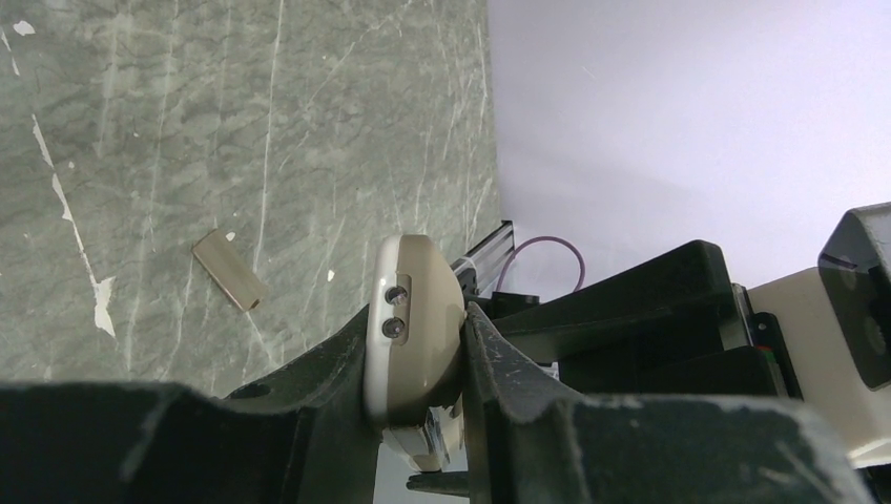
### So how far away from us is the strip in this picture?
A: 30.3 centimetres
B: 63.3 centimetres
C: 43.8 centimetres
A

### Depth estimate for the marble table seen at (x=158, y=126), please.
A: 25.7 centimetres
B: 13.6 centimetres
A

### Give me the width of the strip, please.
A: 5.2 centimetres
B: 2.2 centimetres
C: 3.4 centimetres
D: 8.0 centimetres
B

### Checking: how far is the remote control from my camera right now?
A: 10.3 centimetres
B: 18.5 centimetres
A

